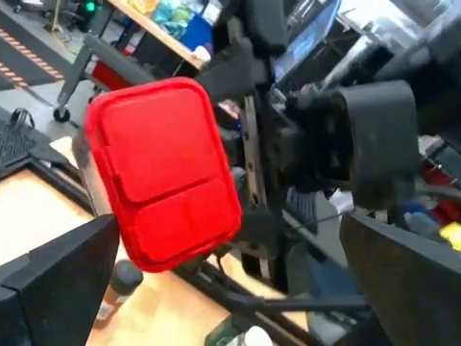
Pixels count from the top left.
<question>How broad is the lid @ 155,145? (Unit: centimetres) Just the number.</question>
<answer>4.6</answer>
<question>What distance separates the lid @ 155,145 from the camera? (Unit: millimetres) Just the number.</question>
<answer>111</answer>
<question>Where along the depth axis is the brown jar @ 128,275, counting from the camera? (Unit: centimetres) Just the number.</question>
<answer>41.2</answer>
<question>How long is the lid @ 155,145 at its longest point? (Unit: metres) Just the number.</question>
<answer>0.065</answer>
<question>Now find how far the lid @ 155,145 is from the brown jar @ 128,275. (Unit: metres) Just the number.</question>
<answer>0.342</answer>
